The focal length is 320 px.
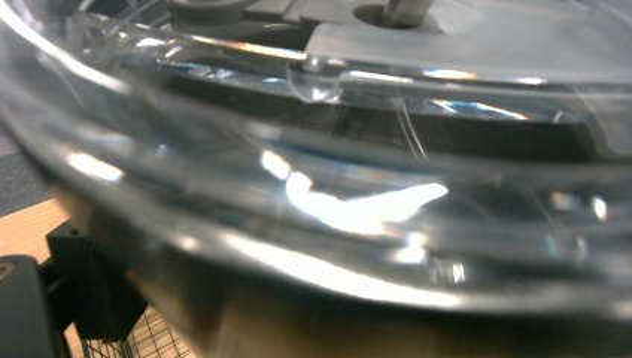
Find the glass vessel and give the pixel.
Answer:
(358, 202)

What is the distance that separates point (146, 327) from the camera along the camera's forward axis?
0.278 metres

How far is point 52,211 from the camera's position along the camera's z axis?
0.363 metres
